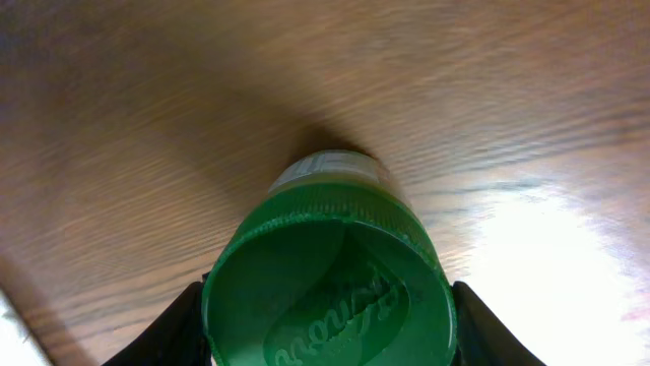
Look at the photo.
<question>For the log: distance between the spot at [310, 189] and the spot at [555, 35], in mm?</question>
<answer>133</answer>
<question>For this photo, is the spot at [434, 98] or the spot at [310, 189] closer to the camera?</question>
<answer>spot at [310, 189]</answer>
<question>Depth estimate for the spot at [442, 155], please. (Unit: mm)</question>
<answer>155</answer>
